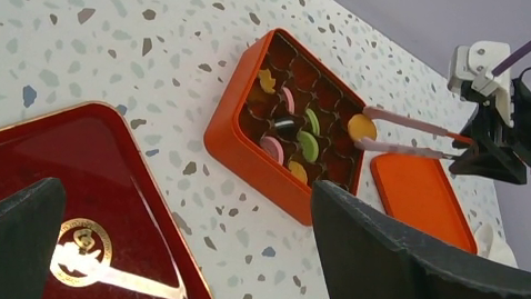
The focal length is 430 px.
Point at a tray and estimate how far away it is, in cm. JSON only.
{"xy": [246, 112], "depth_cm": 48.4}
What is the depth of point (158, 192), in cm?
40.8
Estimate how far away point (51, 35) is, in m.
0.429
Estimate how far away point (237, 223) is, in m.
0.468
